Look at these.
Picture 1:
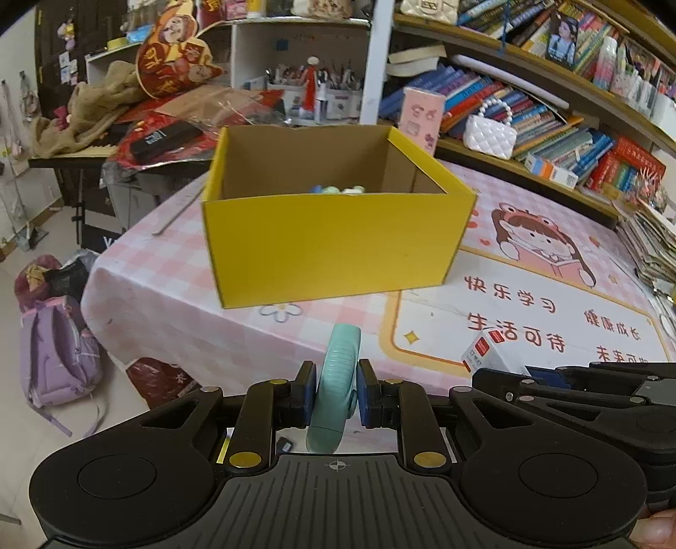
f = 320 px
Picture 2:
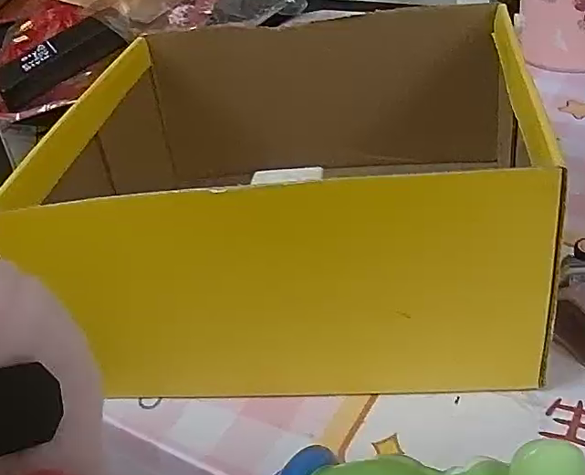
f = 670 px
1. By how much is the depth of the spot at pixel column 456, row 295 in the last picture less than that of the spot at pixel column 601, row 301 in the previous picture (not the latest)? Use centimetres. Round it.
11 centimeters.
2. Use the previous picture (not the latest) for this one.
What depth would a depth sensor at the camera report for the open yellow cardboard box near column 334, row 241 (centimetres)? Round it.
About 27 centimeters.
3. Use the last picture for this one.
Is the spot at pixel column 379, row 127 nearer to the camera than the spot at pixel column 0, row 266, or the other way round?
The spot at pixel column 0, row 266.
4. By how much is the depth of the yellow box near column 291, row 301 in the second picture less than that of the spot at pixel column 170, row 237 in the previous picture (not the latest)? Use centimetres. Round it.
9 centimeters.
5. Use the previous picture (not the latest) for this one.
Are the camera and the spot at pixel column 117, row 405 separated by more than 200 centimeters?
No.
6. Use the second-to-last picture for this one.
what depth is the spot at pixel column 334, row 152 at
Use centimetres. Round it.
About 43 centimeters.
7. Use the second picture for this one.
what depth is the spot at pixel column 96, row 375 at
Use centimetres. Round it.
About 17 centimeters.
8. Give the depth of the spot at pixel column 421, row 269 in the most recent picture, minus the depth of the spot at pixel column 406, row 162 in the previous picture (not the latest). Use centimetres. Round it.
-13 centimeters.
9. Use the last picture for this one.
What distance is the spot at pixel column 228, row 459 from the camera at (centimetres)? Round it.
About 30 centimeters.
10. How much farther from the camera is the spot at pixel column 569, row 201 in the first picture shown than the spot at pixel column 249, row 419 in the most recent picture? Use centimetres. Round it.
34 centimeters.
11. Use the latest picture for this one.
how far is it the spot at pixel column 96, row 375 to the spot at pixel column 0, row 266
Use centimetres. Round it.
About 4 centimeters.
